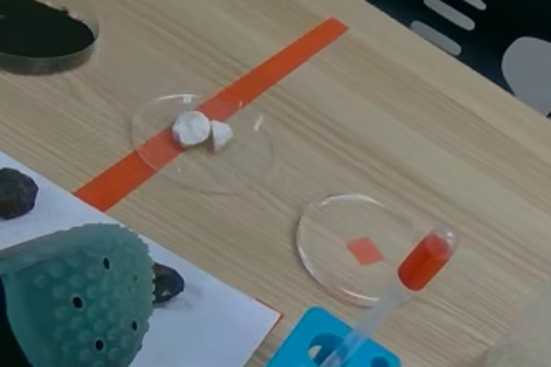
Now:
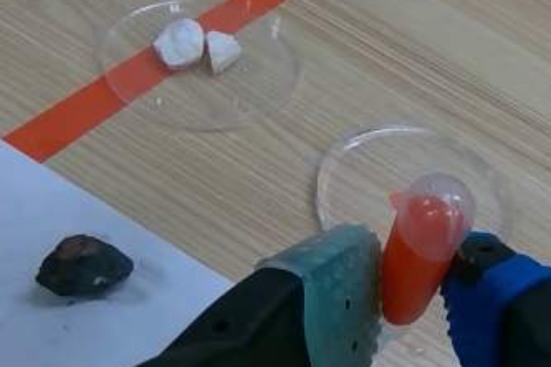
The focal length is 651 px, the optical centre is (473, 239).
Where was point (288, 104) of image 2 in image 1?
[269, 176]
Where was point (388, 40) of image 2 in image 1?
[333, 130]
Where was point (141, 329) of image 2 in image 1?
[192, 327]
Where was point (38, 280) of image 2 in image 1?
hidden
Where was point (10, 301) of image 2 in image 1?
hidden
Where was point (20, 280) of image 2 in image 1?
hidden
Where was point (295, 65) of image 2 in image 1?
[270, 147]
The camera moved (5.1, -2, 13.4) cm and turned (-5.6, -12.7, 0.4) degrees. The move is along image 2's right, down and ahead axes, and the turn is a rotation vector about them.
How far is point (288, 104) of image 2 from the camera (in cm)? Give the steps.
Match in image 1: (269, 176)
Lens distortion: small
With the camera's turn undone = (269, 176) rotated by (5.6, 12.7, -0.4) degrees = (417, 116)
Disparity in x = 417 - 288 = 129 px
Pixels from centre = 417 - 473 = -56 px
Depth = (focal length × move right - pixels from centre × move ahead) / disparity = (651 × 5.1 - (-56) × 13.4) / 129 = (3320.1 - (-750.4)) / 129 = 4070.5 / 129 = 31.6 cm
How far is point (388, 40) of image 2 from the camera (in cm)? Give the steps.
Match in image 1: (333, 130)
Lens distortion: small
With the camera's turn undone = (333, 130) rotated by (5.6, 12.7, -0.4) degrees = (477, 67)
Disparity in x = 477 - 388 = 89 px
Pixels from centre = 477 - 473 = 4 px
Depth = (focal length × move right - pixels from centre × move ahead) / disparity = (651 × 5.1 - 4 × 13.4) / 89 = (3320.1 - 53.6) / 89 = 3266.5 / 89 = 36.7 cm
